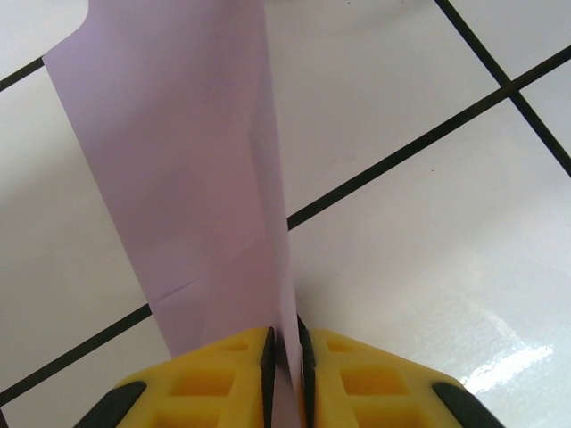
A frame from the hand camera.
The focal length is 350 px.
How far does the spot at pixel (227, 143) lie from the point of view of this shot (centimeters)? 12 centimeters
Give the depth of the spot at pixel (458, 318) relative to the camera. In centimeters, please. 11 centimeters
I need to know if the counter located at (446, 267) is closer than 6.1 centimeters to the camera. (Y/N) N
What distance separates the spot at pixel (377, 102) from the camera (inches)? 5 inches
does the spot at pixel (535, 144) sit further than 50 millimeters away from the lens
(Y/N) Y
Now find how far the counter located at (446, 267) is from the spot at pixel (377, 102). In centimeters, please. 6 centimeters
